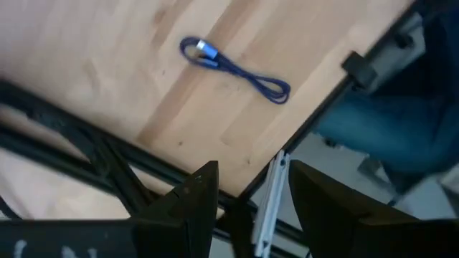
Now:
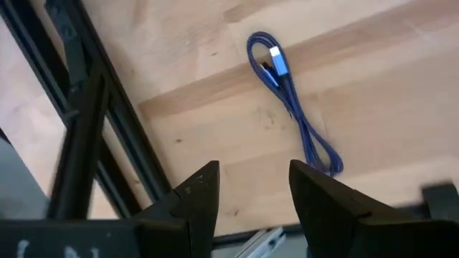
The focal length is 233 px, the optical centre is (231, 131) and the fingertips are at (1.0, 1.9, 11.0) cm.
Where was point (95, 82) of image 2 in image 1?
[103, 143]
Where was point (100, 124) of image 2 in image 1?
[132, 173]
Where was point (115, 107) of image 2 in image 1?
[128, 152]
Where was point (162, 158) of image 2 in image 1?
[177, 163]
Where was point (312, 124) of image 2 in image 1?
[254, 73]
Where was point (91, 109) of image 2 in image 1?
[118, 167]
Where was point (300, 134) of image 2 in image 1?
[252, 84]
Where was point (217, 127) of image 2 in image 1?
[199, 117]
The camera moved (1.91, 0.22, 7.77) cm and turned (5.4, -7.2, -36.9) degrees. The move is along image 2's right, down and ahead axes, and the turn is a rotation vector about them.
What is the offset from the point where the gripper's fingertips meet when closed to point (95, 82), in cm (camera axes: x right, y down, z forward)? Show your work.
Same point in image 1: (103, 143)
Lens distortion: small
Without the rotation = (103, 143) rotated by (-5.4, 7.2, 36.9) degrees = (148, 96)
Shift in x = 148 − 95 = 53 px
Pixels from centre = 148 − 231 = -83 px
Depth = (focal length × move right − pixels from centre × move ahead) ÷ shift = (233 × 1.91 − (-83) × 7.77) ÷ 53 = (445.03 − (-644.91)) ÷ 53 = 1089.94 ÷ 53 = 20.6 cm
Right of the camera = (x − centre x) × depth ÷ focal length = (95 − 231) × 20.6 ÷ 233 = -12.0 cm
Down from the camera = (y − centre y) × depth ÷ focal length = (82 − 131) × 20.6 ÷ 233 = -4.3 cm
From the fingertips = (right, down, depth) − fingertips = (-12.0, -4.3, 20.6) − (1.0, 1.9, 11.0) = (-13.0, -6.2, 9.6) cm
Would the fingertips close on that exact spot? no
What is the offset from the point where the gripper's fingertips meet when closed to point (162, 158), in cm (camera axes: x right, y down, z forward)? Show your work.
Same point in image 1: (177, 163)
Lens distortion: small
Without the rotation = (177, 163) rotated by (-5.4, 7.2, 36.9) degrees = (190, 154)
Shift in x = 190 − 162 = 28 px
Pixels from centre = 190 − 231 = -41 px
Depth = (focal length × move right − pixels from centre × move ahead) ÷ shift = (233 × 1.91 − (-41) × 7.77) ÷ 28 = (445.03 − (-318.57)) ÷ 28 = 763.6 ÷ 28 = 27.3 cm
Right of the camera = (x − centre x) × depth ÷ focal length = (162 − 231) × 27.3 ÷ 233 = -8.1 cm
Down from the camera = (y − centre y) × depth ÷ focal length = (158 − 131) × 27.3 ÷ 233 = 3.2 cm
From the fingertips = (right, down, depth) − fingertips = (-8.1, 3.2, 27.3) − (1.0, 1.9, 11.0) = (-9.1, 1.3, 16.3) cm
Would the fingertips close on that exact spot? no
